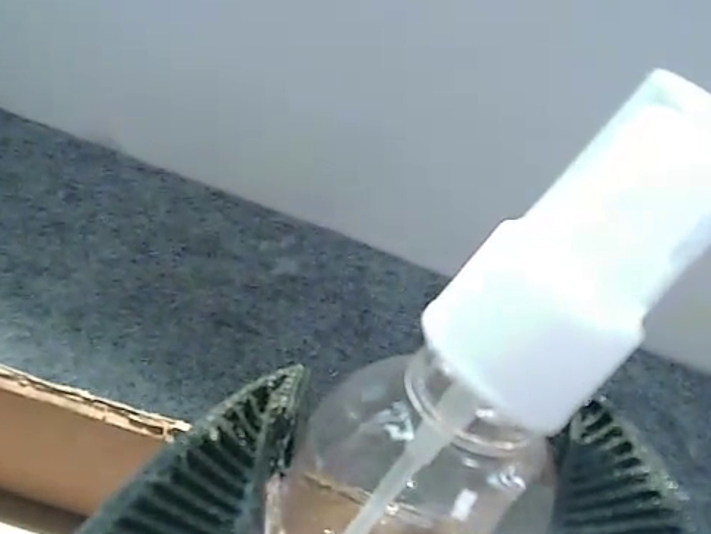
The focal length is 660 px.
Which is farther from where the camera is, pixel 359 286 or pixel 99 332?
pixel 359 286

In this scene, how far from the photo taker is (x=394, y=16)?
226 mm

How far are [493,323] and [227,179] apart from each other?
0.703 feet

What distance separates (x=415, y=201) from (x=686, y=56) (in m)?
0.107

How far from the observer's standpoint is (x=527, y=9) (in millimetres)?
212

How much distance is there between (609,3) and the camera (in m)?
0.204

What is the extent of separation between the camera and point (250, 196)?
0.285 meters

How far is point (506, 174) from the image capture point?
9.72 inches

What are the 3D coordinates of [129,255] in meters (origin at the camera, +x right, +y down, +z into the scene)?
(-0.081, -0.004, 0.243)

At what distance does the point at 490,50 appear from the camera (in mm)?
223

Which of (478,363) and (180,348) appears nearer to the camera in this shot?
(478,363)

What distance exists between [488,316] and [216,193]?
21.4 centimetres

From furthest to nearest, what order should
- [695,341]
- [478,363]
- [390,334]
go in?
[695,341] → [390,334] → [478,363]

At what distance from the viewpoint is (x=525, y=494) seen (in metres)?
0.095

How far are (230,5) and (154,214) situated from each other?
0.084 metres

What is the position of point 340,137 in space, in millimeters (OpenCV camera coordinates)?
(-6, -50, 258)

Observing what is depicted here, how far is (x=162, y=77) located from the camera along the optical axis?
264mm
